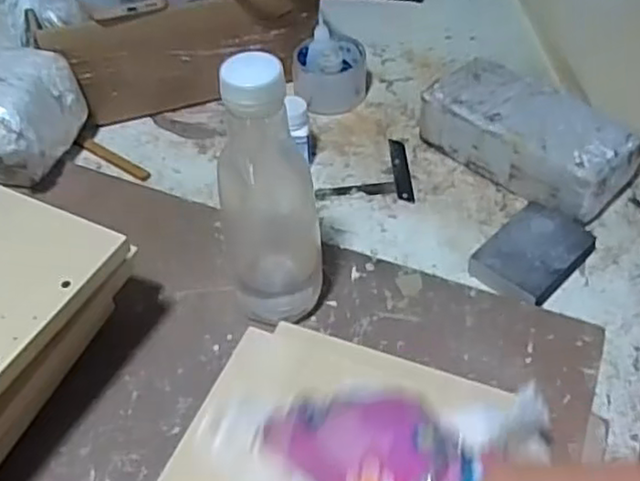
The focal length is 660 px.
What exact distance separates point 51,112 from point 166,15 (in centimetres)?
16.7

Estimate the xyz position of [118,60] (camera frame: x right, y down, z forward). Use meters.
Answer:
(-0.226, -0.201, 0.738)

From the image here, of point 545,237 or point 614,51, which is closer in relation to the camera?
point 545,237

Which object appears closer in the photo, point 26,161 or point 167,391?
point 167,391

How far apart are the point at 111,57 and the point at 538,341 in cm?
53.6

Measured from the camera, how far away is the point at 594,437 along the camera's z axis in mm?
488

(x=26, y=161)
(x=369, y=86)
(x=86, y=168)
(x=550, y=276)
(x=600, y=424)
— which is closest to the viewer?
(x=600, y=424)

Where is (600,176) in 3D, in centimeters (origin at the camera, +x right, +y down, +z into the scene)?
(25.6, -5.9, 60.2)

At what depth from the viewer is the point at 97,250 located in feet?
1.508

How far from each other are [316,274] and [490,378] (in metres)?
0.159

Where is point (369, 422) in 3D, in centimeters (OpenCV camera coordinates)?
(2.7, 9.9, 36.0)

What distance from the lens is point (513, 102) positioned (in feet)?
2.198

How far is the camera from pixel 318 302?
0.569 metres

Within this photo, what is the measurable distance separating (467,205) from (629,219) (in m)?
0.156

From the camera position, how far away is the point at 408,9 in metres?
0.948

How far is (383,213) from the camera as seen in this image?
0.668 meters

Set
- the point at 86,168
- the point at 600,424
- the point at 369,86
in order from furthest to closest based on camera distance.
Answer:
the point at 369,86 > the point at 86,168 > the point at 600,424

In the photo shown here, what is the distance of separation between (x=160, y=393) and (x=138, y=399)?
0.017 meters

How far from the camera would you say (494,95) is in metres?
0.680

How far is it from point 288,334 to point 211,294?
10.9cm

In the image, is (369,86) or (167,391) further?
(369,86)

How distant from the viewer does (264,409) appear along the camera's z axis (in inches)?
15.69

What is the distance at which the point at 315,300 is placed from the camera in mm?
553
